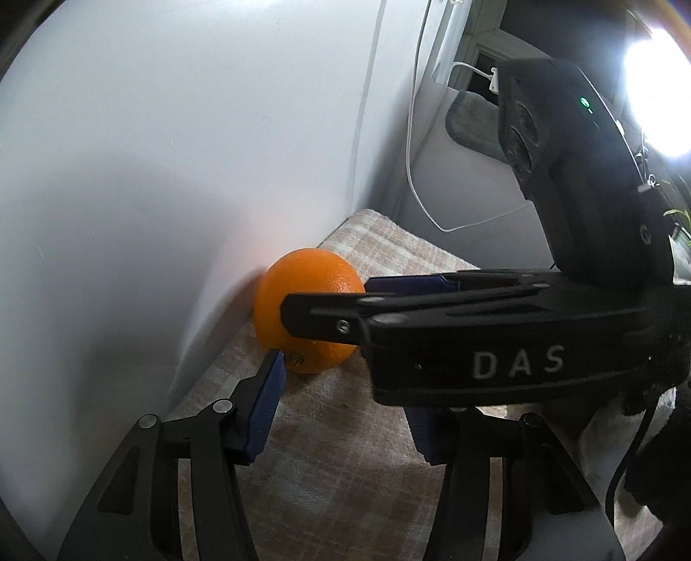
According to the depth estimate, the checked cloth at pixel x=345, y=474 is 11.0 cm from the camera.
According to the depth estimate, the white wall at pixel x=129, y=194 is 5.3 cm from the camera.
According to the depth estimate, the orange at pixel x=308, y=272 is 13.3 cm from the camera.
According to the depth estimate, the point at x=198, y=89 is 5.4 cm from the camera.
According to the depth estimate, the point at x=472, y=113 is 29.4 cm from the camera.
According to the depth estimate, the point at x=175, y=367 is 10.8 cm from the camera.
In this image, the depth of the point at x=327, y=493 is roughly 10.1 cm.
